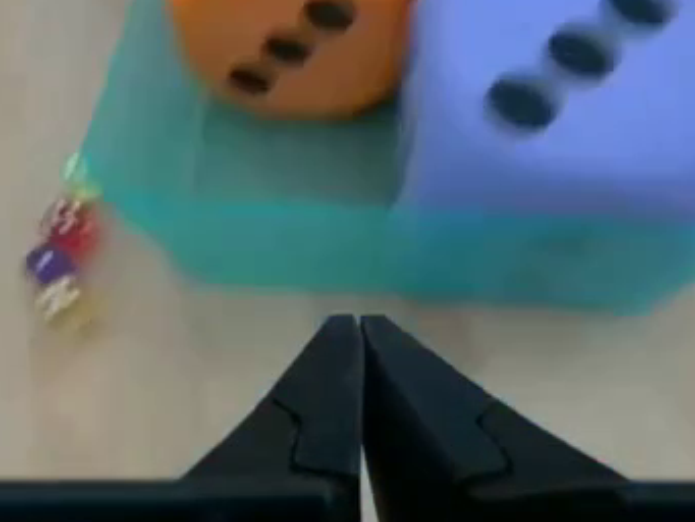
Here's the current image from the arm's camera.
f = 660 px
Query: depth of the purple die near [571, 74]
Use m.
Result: Approx. 0.169 m.
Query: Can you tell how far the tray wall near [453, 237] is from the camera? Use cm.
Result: Approx. 18.4 cm.
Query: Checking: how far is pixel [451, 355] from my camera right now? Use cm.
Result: Approx. 21.4 cm.
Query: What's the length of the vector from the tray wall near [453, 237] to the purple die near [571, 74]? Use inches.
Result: Approx. 2.0 in.
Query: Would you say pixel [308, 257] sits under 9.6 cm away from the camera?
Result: No.
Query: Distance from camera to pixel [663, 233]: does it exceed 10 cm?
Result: Yes.
